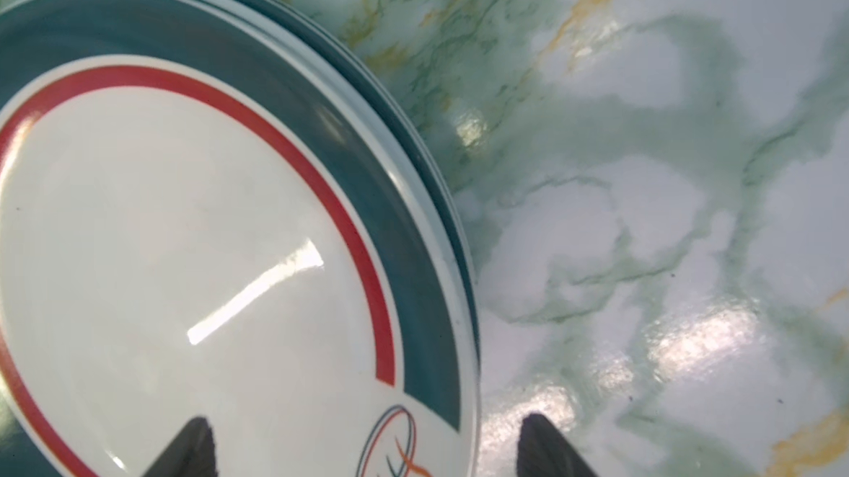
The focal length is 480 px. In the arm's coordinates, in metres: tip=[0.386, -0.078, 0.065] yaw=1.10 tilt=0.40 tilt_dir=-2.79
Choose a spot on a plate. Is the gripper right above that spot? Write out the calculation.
Plate: at (182, 240)
Where the gripper would land: (390, 362)
Error right in the image ≈ -0.068 m
Error up in the image ≈ 0.018 m
Image right, in the arm's axes = (cos(yaw), sin(yaw)) = (cos(1.10), sin(1.10)) = (0.454, 0.891)
Image up, in the arm's axes = (-sin(yaw), cos(yaw)) = (-0.891, 0.454)
Move = error right × image right + error up × image up = -0.068 × (0.454, 0.891) + 0.018 × (-0.891, 0.454) = (-0.047, -0.052) m
New position = tip + move = (0.386, -0.078) + (-0.047, -0.052) = (0.339, -0.130) m
Distance to move = √((-0.047)² + (-0.052)²) = 0.070 m
Lined up (within 0.02 m)? 0.070 ≥ 0.02, so no
